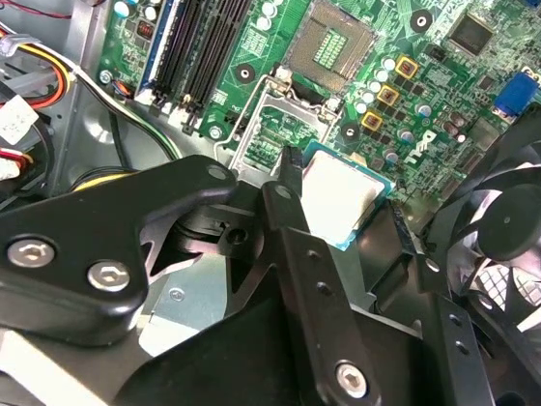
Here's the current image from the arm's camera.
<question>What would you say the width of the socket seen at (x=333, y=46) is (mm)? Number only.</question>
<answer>41</answer>
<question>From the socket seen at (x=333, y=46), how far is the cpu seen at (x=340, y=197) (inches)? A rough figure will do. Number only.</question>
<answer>5</answer>
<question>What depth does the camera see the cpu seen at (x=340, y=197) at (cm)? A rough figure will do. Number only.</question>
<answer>15</answer>
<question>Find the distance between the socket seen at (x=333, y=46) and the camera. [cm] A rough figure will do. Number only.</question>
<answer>22</answer>
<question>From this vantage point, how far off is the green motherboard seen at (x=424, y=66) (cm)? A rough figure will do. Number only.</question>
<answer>23</answer>
